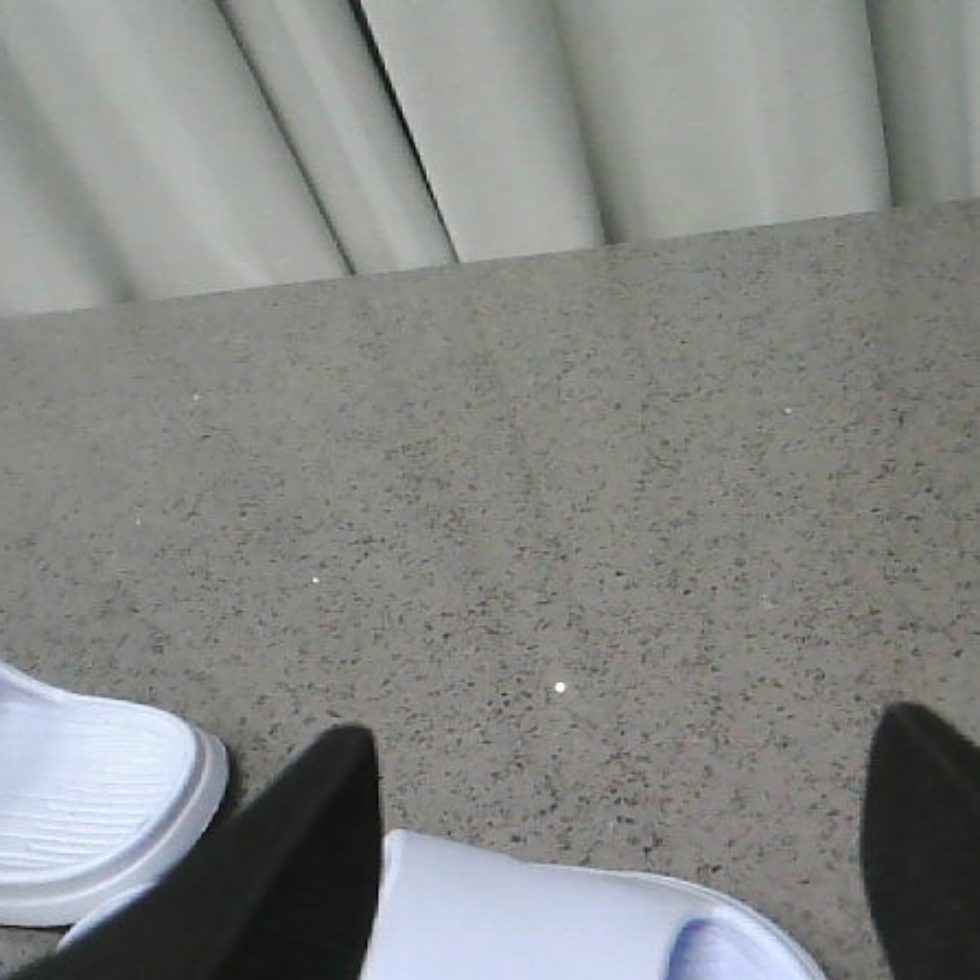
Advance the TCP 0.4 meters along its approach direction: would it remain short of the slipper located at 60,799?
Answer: No
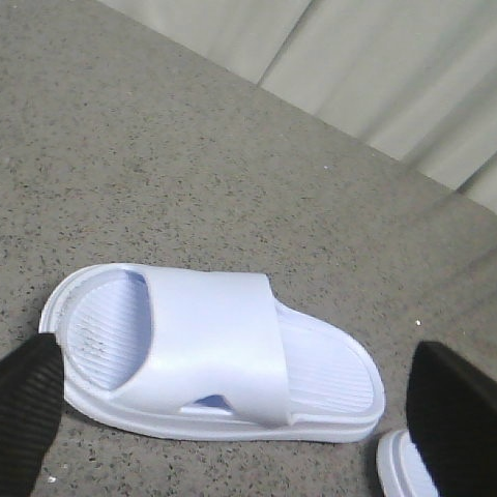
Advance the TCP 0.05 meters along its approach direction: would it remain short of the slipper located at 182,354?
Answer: Yes
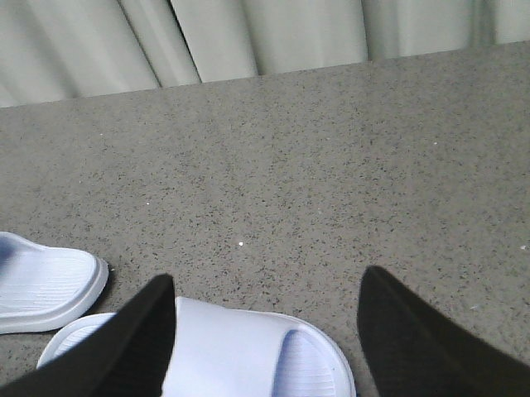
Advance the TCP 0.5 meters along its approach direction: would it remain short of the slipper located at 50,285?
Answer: No
